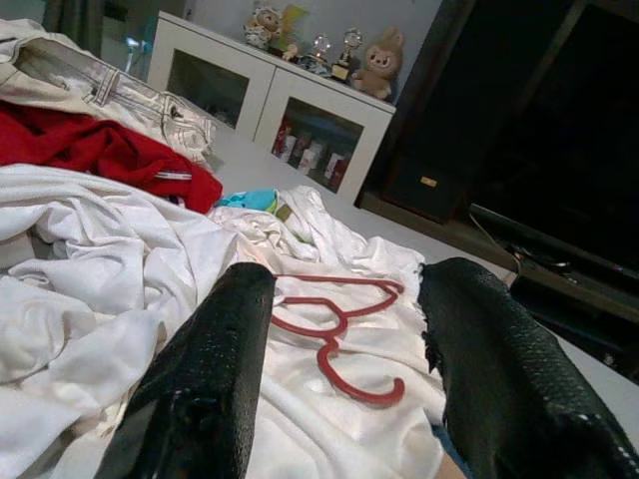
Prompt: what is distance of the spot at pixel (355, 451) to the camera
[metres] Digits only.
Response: 0.231

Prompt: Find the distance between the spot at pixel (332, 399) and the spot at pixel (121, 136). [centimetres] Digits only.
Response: 38.3

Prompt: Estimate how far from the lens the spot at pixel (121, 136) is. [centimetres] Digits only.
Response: 46.3

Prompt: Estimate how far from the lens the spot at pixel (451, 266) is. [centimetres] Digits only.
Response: 9.7

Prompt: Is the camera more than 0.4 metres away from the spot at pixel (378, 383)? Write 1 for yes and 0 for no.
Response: 0

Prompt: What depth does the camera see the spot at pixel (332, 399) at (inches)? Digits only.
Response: 10.4

